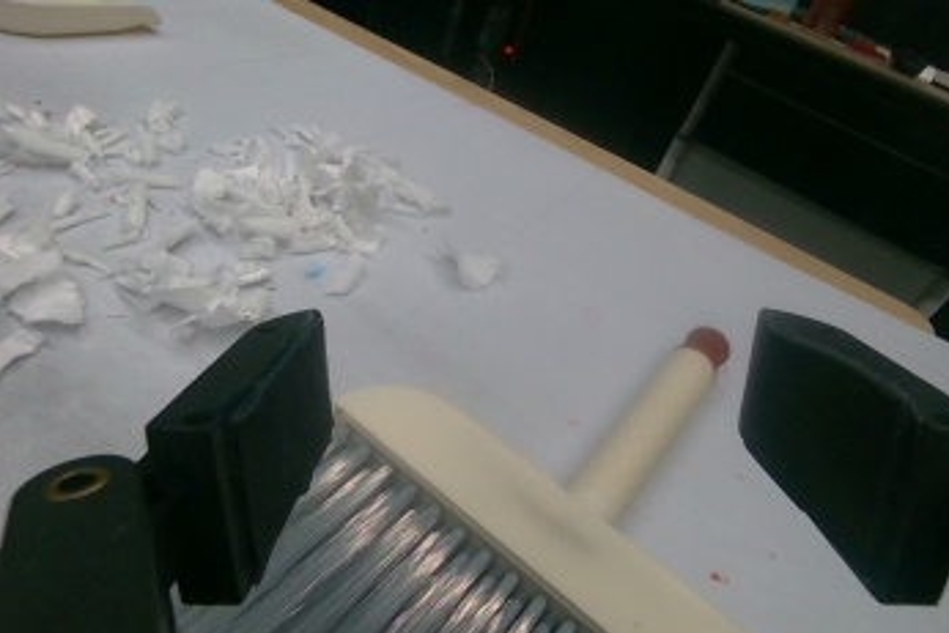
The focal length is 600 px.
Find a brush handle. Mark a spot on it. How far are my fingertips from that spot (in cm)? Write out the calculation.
Where the fingertips would meet: pixel (537, 363), depth ≈ 11.2 cm
Brush handle: pixel (604, 486), depth ≈ 21.8 cm
Ahead = object depth - fingertip depth = 21.8 - 11.2 = 10.6 cm
Right of the fingertips ≈ 3.3 cm
Down from the fingertips ≈ 5.1 cm
Straight-line distance = √(ahead² + right² + down²) = √(10.6² + 3.3² + 5.1²) = 12.2 cm
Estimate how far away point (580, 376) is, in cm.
26.8
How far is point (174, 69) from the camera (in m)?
0.375
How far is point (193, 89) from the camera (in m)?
0.364
